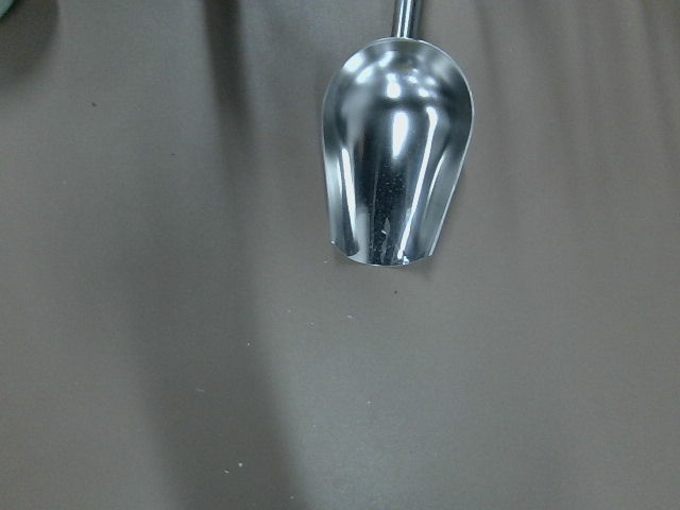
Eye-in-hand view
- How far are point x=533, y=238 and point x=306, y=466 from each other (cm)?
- 23.4 cm.
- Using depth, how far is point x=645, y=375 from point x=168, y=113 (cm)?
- 39.6 cm.
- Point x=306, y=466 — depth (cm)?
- 35.6 cm.
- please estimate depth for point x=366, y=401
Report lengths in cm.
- 35.6 cm.
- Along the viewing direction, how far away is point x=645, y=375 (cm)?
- 36.2 cm.
